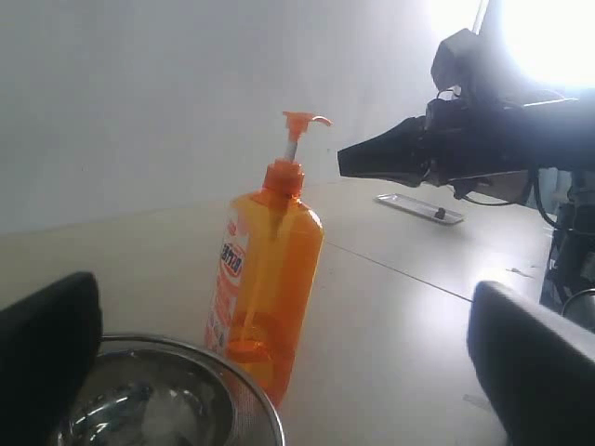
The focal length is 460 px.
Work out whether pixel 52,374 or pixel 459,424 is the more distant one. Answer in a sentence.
Pixel 459,424 is further away.
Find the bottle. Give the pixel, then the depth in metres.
264,278, 0.369 m
